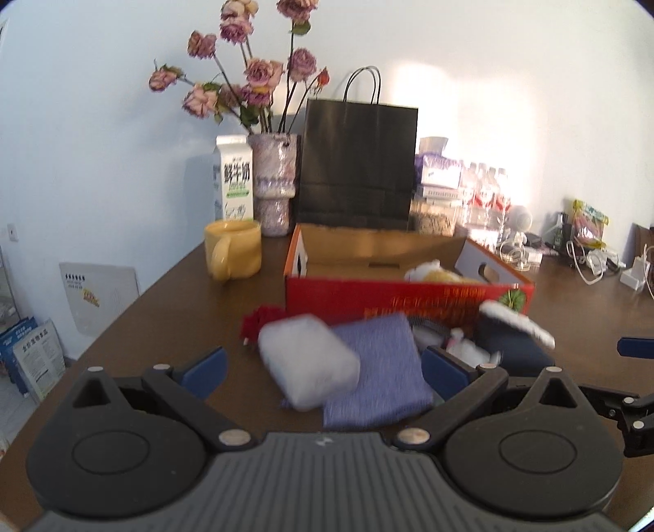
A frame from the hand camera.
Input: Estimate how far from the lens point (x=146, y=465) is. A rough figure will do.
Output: Looks like 4 centimetres.
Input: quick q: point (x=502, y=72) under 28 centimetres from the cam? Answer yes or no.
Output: no
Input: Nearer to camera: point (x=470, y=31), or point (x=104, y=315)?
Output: I'd say point (x=470, y=31).
